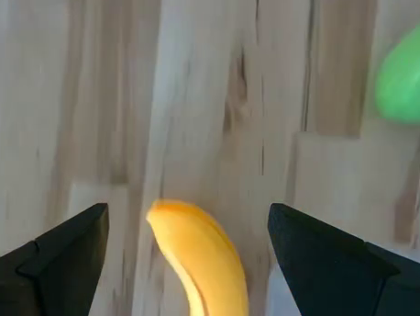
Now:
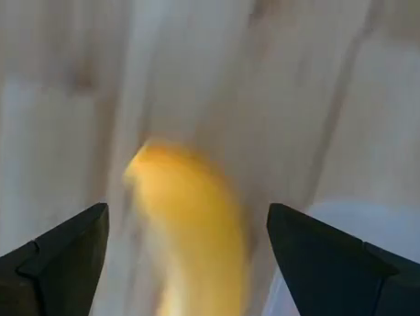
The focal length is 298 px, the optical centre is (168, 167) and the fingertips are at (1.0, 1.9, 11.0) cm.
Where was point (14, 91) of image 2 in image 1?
[77, 186]
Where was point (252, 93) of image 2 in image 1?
[231, 175]
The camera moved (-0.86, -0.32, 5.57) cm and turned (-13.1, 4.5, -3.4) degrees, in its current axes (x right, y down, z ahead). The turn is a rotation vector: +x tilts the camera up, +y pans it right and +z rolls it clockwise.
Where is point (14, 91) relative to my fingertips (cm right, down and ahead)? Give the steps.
Match in image 1: (77, 186)
Lens distortion: small
Without the rotation = (77, 186) rotated by (13.1, -4.5, 3.4) degrees = (50, 111)
Disparity in x = 50 − 14 = 36 px
Pixels from centre = 50 − 168 = -118 px
Depth = (focal length × move right − pixels from centre × move ahead) ÷ disparity = (298 × (-0.86) − (-118) × 5.57) ÷ 36 = (-256.28 − (-657.26)) ÷ 36 = 400.98 ÷ 36 = 11.1 cm
Right of the camera = (x − centre x) × depth ÷ focal length = (14 − 168) × 11.1 ÷ 298 = -5.7 cm
Down from the camera = (y − centre y) × depth ÷ focal length = (91 − 167) × 11.1 ÷ 298 = -2.8 cm
From the fingertips = (right, down, depth) − fingertips = (-5.7, -2.8, 11.1) − (1.0, 1.9, 11.0) = (-6.7, -4.7, 0.1) cm
Between the fingers? no
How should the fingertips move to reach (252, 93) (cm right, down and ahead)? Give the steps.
Match in image 1: (231, 175)
Lens distortion: small
Without the rotation = (231, 175) rotated by (13.1, -4.5, 3.4) degrees = (209, 109)
Disparity in x = 209 − 252 = -43 px
Pixels from centre = 209 − 168 = 41 px
Depth = (focal length × move right − pixels from centre × move ahead) ÷ disparity = (298 × (-0.86) − 41 × 5.57) ÷ (-43) = (-256.28 − 228.37) ÷ (-43) = -484.65 ÷ (-43) = 11.3 cm
Right of the camera = (x − centre x) × depth ÷ focal length = (252 − 168) × 11.3 ÷ 298 = 3.2 cm
Down from the camera = (y − centre y) × depth ÷ focal length = (93 − 167) × 11.3 ÷ 298 = -2.8 cm
From the fingertips = (right, down, depth) − fingertips = (3.2, -2.8, 11.3) − (1.0, 1.9, 11.0) = (2.2, -4.7, 0.3) cm
Between the fingers? no
